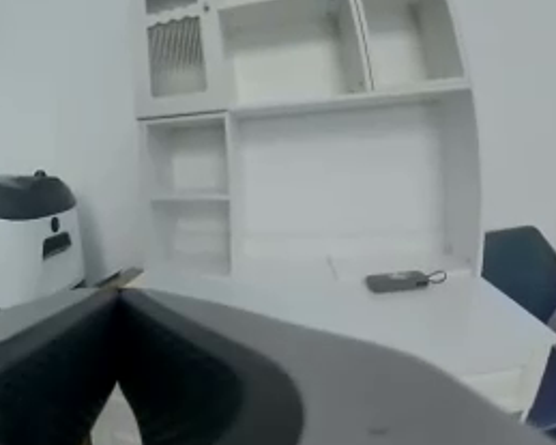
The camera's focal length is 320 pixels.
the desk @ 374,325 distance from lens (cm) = 78.3
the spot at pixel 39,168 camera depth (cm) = 122.3
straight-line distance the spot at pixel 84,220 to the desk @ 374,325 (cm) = 114.7
